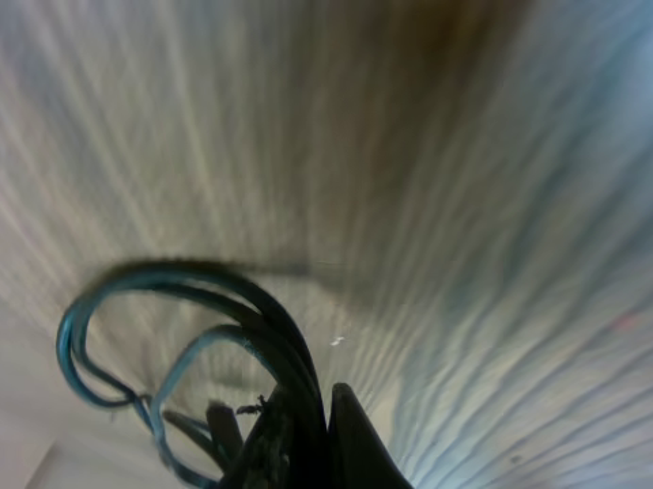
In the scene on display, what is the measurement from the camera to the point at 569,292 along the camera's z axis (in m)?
0.087

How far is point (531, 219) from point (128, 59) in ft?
0.234

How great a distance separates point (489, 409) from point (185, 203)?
0.379ft

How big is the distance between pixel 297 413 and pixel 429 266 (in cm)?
3.9

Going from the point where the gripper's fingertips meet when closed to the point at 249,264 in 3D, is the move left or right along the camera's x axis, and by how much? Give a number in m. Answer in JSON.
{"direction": "left", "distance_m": 0.019}

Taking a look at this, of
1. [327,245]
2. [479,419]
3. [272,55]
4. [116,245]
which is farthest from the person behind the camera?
[479,419]

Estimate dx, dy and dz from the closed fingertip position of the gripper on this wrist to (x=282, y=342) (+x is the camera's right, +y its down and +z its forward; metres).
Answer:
(-0.013, -0.005, 0.036)

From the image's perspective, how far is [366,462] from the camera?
0.060 metres

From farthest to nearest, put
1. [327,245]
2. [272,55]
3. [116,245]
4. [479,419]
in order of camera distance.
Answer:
1. [479,419]
2. [116,245]
3. [327,245]
4. [272,55]

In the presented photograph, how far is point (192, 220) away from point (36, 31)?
0.149ft

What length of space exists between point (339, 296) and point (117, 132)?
0.062 meters

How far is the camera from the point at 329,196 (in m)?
0.082

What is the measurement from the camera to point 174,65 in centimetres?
6.9

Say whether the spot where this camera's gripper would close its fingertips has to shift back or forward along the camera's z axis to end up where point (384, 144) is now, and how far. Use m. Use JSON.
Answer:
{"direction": "back", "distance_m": 0.025}

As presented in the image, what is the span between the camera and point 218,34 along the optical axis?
0.206 feet

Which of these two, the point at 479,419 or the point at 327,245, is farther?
the point at 479,419

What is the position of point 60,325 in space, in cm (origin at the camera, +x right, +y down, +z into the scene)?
(-11.7, 3.6, 19.3)

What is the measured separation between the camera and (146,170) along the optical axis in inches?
3.60

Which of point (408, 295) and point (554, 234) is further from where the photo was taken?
point (408, 295)

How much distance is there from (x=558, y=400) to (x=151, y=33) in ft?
0.442

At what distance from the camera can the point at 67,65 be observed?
7.5cm

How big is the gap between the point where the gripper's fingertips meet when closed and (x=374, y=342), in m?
0.035

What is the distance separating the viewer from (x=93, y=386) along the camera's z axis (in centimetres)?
26.5

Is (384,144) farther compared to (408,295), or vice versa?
(408,295)

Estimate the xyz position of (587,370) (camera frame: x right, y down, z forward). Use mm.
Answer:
(65, 31, 109)

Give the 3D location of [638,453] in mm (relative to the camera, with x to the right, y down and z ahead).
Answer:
(102, 68, 142)

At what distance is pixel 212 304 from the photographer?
0.420ft
